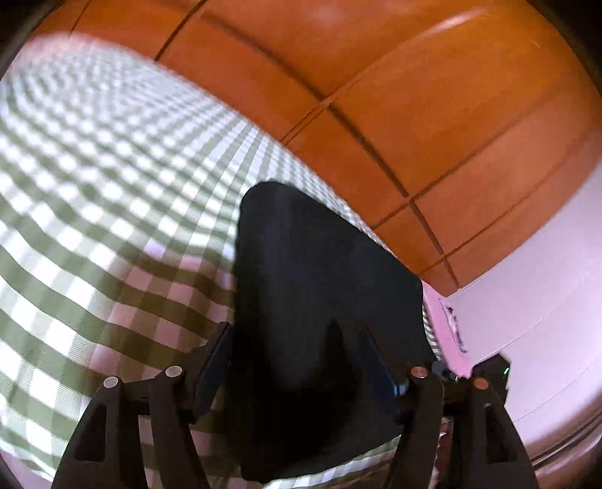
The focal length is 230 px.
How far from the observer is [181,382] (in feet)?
0.216

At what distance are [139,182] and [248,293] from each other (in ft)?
0.409

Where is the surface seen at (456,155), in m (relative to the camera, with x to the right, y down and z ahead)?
(0.474, -0.306, 0.517)

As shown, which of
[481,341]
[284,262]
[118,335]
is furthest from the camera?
[481,341]

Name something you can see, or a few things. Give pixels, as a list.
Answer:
- black pants (320, 263)

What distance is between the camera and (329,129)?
490 mm

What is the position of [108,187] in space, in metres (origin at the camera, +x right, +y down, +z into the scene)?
(-0.137, -0.052, 0.120)

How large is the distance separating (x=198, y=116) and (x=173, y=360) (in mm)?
304

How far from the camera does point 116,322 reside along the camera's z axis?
92 mm

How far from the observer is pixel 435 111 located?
42.4 cm

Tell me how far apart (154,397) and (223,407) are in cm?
7.1

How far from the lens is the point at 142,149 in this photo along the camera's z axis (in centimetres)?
15.9

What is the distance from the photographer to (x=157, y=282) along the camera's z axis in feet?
0.407

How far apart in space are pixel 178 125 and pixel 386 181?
557 millimetres

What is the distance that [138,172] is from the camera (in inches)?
5.79

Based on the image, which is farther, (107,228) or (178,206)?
(178,206)

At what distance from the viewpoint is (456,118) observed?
1.396ft

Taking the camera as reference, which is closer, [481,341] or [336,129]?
[336,129]
